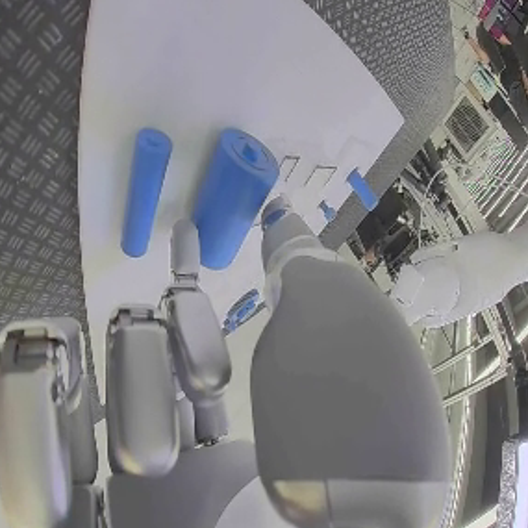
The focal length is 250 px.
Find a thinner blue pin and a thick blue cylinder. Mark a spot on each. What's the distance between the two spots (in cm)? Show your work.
Thinner blue pin: at (147, 191), depth ≈ 9.4 cm
Thick blue cylinder: at (234, 195), depth ≈ 11.5 cm
Gap in the image plane ≈ 3.5 cm
Depth gap = 11.5 - 9.4 = 2.1 cm
Straight-line distance = √(gap in the image plane² + depth gap²) = √(3.5² + 2.1²) = 4.1 cm
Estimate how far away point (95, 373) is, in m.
0.232
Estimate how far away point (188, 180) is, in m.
0.129
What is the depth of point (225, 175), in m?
0.111
